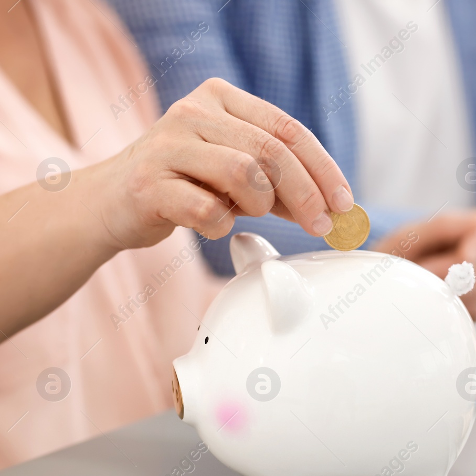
Distance of the white piggy bank located at (332, 379) from the lens? (Unit: mm) roughly 509mm
